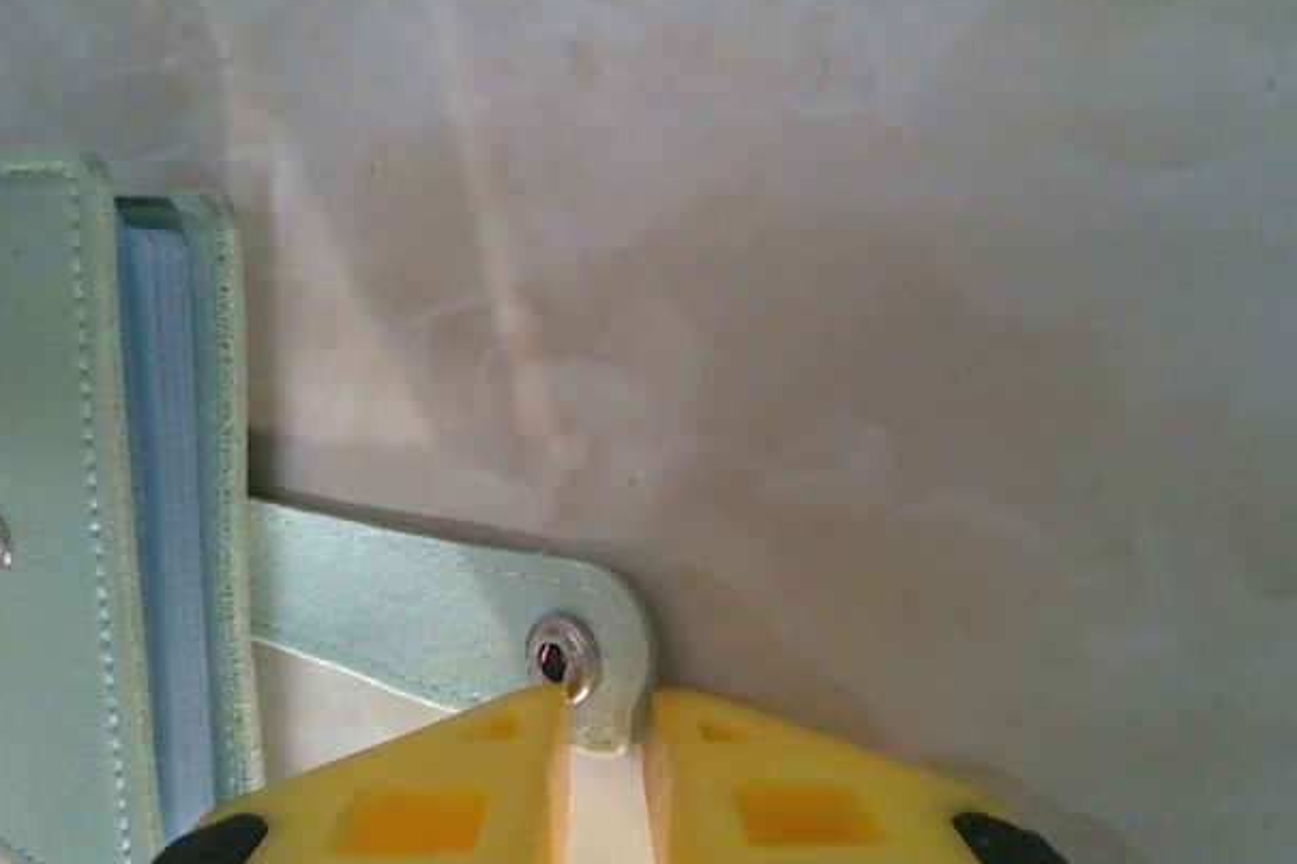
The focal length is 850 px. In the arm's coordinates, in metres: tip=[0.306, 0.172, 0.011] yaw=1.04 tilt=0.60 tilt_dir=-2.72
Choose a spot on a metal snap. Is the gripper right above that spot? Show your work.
Metal snap: at (560, 652)
Going straight down, the gripper lands at: (617, 728)
Error right in the image ≈ -0.007 m
Error up in the image ≈ 0.008 m
Image right, in the arm's axes = (cos(yaw), sin(yaw)) = (cos(1.04), sin(1.04)) = (0.506, 0.862)
Image up, in the arm's axes = (-sin(yaw), cos(yaw)) = (-0.862, 0.506)
Move = error right × image right + error up × image up = -0.007 × (0.506, 0.862) + 0.008 × (-0.862, 0.506) = (-0.010, -0.002) m
Goal = tip + move = (0.306, 0.172) + (-0.010, -0.002) = (0.296, 0.170) m
Distance to move = √((-0.010)² + (-0.002)²) = 0.010 m
Lined up (within 0.02 m)? 0.010 < 0.02, so yes
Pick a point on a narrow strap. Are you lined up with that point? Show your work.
Narrow strap: at (397, 605)
Going straight down, the gripper lands at: (617, 728)
Error right in the image ≈ -0.032 m
Error up in the image ≈ 0.009 m
Image right, in the arm's axes = (cos(yaw), sin(yaw)) = (cos(1.04), sin(1.04)) = (0.506, 0.862)
Image up, in the arm's axes = (-sin(yaw), cos(yaw)) = (-0.862, 0.506)
Move = error right × image right + error up × image up = -0.032 × (0.506, 0.862) + 0.009 × (-0.862, 0.506) = (-0.024, -0.023) m
Goal = tip + move = (0.306, 0.172) + (-0.024, -0.023) = (0.282, 0.149) m
Distance to move = √((-0.024)² + (-0.023)²) = 0.033 m
Lined up (within 0.02 m)? 0.033 ≥ 0.02, so no
